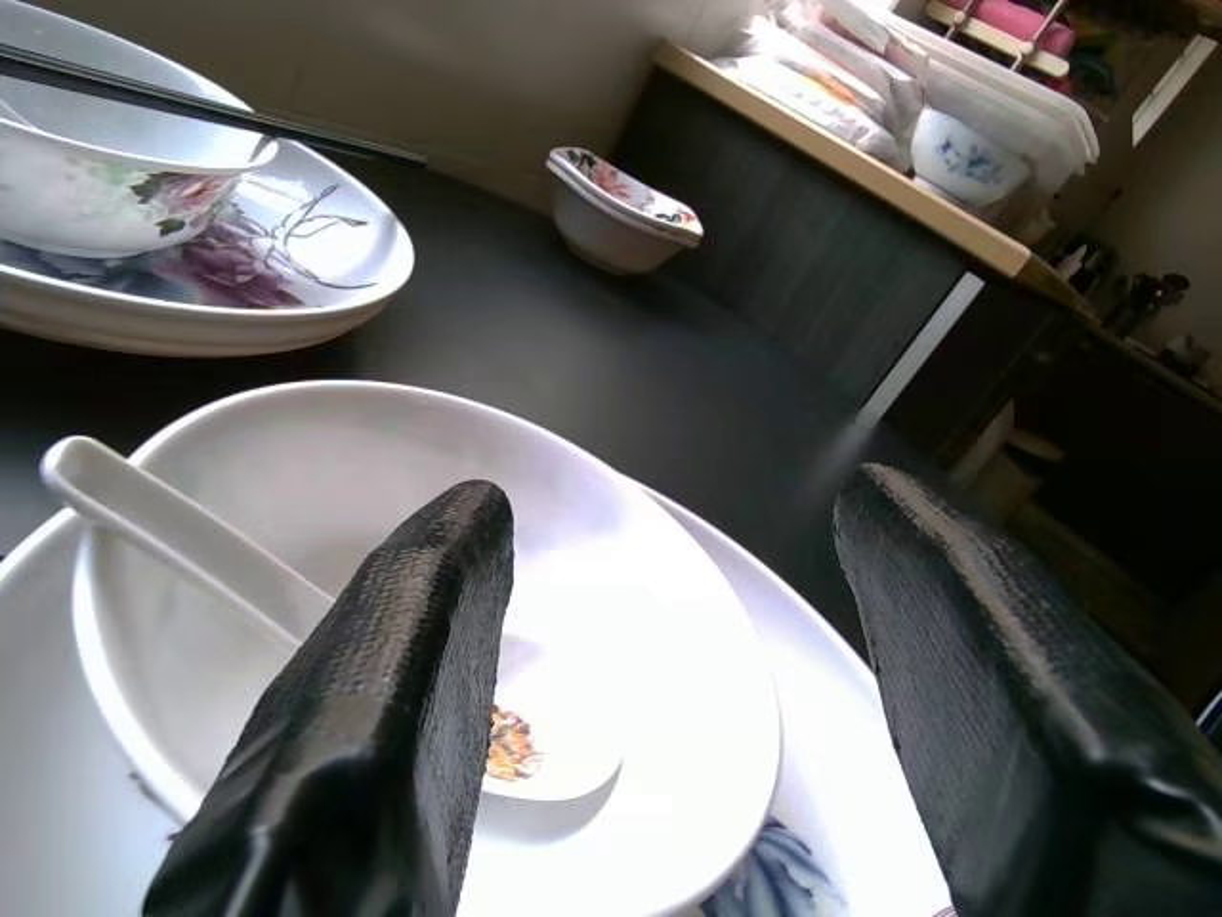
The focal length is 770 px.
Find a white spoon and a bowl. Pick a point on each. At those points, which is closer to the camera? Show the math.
White spoon: pixel (117, 495), depth ≈ 12.3 cm
Bowl: pixel (969, 170), depth ≈ 66.2 cm
Comparison: 12.3 < 66.2
Closer: white spoon
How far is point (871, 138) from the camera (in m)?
0.710
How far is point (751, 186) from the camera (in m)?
0.712
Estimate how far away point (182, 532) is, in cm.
13.3
